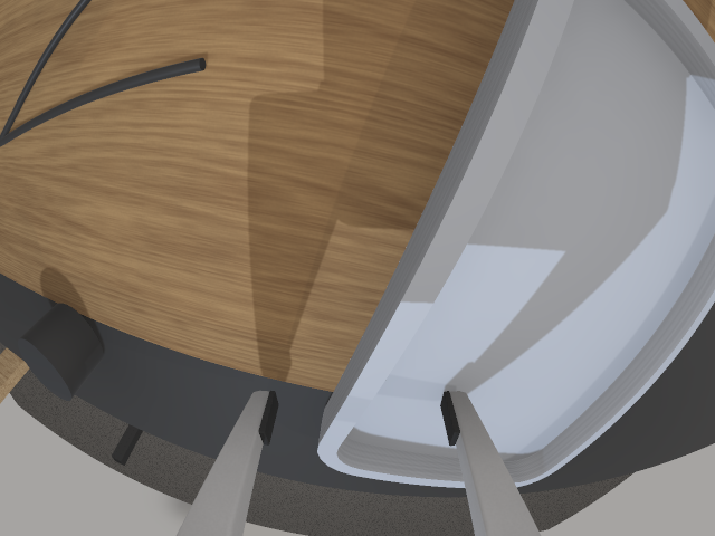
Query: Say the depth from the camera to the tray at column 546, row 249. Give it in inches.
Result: Maybe 3.3in.
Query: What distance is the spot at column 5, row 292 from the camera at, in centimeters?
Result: 11.7cm from the camera.
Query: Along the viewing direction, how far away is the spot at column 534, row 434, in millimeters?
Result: 132mm or so.
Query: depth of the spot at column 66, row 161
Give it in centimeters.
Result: Maybe 7.8cm.
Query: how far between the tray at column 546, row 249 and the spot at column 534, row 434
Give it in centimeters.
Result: It comes to 11.0cm.
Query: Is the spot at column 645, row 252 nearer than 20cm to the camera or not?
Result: Yep.
